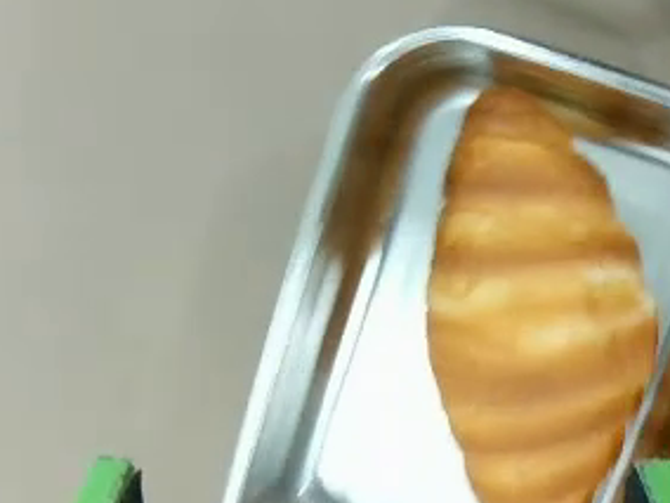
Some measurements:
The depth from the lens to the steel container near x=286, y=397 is 0.247m.
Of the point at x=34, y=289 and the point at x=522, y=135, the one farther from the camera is the point at x=34, y=289.
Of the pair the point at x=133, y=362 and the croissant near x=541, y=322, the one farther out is the point at x=133, y=362.
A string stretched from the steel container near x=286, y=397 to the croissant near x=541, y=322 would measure 0.077m.
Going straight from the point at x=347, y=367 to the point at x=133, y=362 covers 0.084m.
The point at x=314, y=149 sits 0.279m from the camera.
